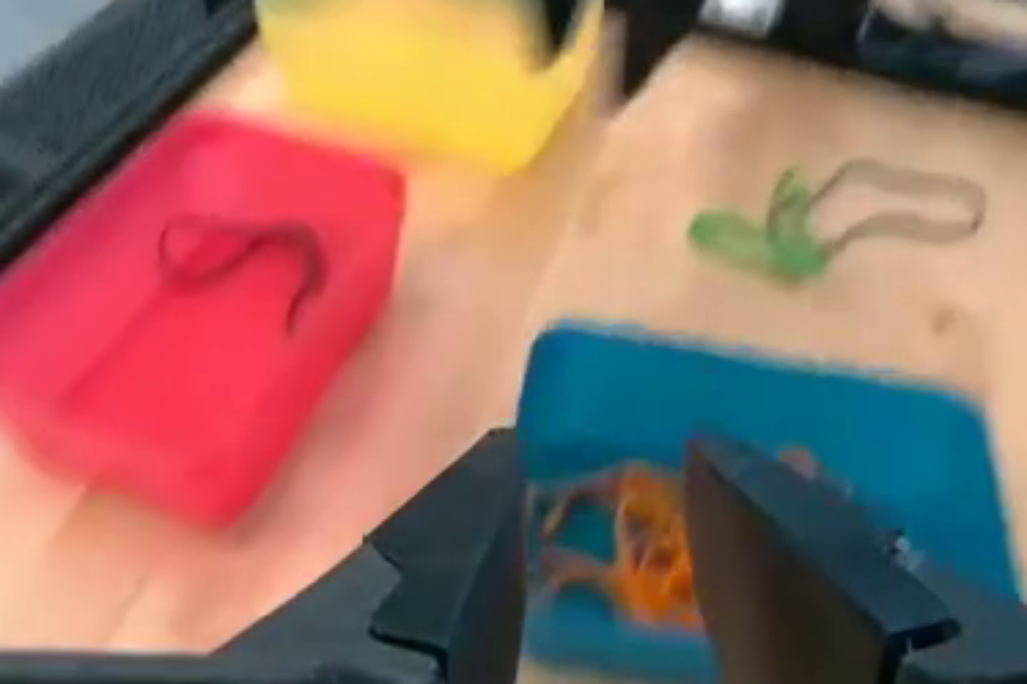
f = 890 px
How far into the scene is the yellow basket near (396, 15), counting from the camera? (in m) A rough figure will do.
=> around 0.63 m
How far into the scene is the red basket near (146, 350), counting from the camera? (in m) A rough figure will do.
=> around 0.43 m
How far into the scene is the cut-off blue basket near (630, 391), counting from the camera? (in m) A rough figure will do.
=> around 0.39 m
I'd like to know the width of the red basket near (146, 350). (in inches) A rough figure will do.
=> around 5 in
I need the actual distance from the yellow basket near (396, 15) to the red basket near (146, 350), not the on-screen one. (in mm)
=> around 320 mm
